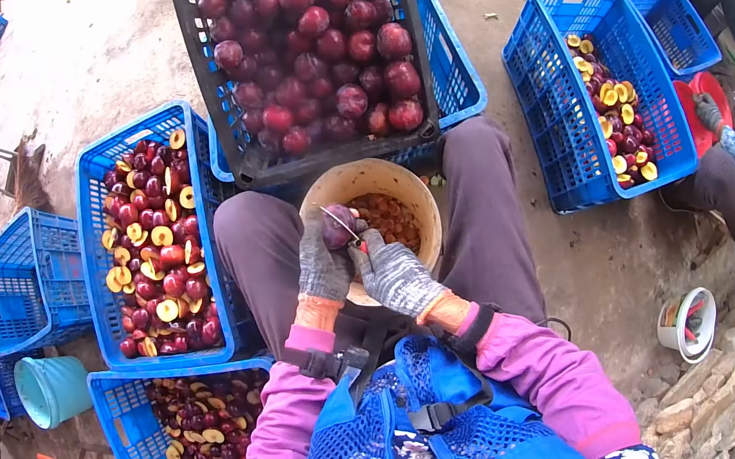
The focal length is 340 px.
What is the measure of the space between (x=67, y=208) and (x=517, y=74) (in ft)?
5.230

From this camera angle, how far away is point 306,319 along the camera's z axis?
0.406 m

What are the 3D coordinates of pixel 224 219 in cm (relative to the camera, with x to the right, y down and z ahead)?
(-21.4, -1.2, 47.4)

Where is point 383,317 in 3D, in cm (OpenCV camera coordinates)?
(2.6, 13.7, 50.8)

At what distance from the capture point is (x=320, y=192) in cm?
63.6

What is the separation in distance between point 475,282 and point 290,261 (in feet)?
0.870

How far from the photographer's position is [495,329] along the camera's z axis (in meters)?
0.359

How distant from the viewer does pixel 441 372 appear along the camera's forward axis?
0.388 metres

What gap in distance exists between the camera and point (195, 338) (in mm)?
616

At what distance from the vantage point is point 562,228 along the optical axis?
0.847 meters

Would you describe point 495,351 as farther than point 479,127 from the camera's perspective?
No

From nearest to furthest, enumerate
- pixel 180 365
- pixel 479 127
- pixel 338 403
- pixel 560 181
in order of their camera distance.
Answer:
1. pixel 338 403
2. pixel 479 127
3. pixel 180 365
4. pixel 560 181

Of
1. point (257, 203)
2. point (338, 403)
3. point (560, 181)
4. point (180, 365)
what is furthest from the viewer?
point (560, 181)

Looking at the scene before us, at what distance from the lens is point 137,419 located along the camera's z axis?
0.650 metres

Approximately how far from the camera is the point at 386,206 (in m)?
0.856

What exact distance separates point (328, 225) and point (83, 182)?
2.191 ft

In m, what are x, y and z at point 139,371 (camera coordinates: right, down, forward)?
(-0.468, 0.320, 0.546)

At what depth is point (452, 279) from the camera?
0.491 m

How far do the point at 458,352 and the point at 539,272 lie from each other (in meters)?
0.577

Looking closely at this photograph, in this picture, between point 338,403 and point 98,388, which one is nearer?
point 338,403

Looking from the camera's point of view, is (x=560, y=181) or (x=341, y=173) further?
(x=560, y=181)

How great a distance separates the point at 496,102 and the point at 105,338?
1.198 metres

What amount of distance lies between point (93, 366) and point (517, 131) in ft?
5.358
